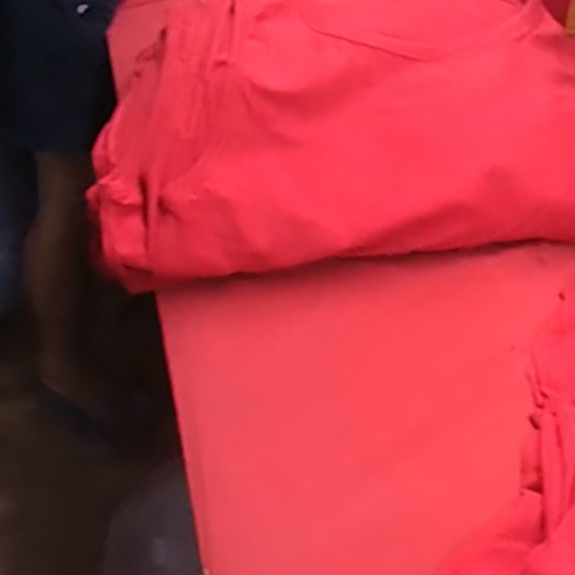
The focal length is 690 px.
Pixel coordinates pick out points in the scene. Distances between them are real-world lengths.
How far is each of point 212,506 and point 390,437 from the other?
14.1 cm

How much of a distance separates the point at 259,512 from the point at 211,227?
234 mm

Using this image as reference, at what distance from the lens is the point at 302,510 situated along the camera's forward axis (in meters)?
0.503

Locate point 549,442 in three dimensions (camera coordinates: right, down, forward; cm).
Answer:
(18.1, 10.7, 48.3)

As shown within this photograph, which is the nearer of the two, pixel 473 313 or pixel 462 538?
pixel 462 538

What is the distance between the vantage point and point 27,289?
1.482 meters

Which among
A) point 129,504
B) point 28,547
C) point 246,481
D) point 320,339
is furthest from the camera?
point 28,547

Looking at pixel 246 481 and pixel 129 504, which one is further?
pixel 129 504

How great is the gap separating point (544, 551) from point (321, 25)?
0.495m

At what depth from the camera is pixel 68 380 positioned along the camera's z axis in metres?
1.479

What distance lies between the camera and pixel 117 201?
573 mm

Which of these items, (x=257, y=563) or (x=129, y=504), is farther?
(x=129, y=504)

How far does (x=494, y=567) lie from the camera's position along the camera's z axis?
445mm

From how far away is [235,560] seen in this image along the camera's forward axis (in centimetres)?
48.3

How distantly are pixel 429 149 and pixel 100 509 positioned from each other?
1167 millimetres

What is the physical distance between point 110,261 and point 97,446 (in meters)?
0.992

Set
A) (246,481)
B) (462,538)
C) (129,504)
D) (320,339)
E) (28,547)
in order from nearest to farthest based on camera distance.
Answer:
(462,538) < (246,481) < (320,339) < (129,504) < (28,547)

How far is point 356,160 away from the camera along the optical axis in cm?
59.7

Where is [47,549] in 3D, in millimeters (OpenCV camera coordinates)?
(-491, 533, 1446)

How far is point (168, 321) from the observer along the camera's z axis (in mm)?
596

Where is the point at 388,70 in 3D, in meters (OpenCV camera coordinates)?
(0.095, -0.203, 0.634)

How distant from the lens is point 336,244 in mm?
599

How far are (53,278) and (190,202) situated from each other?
35.20 inches
